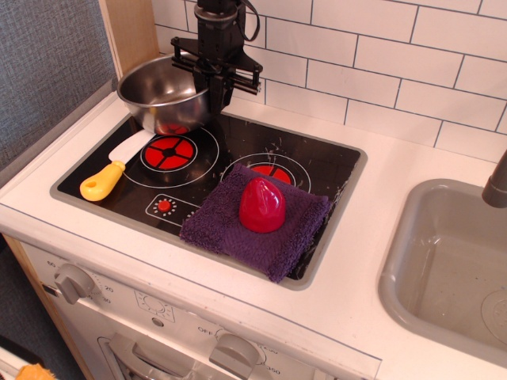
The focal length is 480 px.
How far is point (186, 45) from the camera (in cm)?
49.2
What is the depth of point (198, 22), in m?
0.460
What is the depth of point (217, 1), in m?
0.438
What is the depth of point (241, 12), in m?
0.473
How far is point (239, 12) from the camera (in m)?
0.470
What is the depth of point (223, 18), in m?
0.443
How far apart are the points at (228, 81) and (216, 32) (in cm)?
5.5
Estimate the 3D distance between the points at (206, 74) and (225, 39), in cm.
5.0
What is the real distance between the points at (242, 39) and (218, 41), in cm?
4.4
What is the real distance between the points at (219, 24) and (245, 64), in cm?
4.9
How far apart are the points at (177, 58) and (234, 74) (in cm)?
6.6
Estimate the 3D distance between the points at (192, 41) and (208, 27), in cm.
4.7
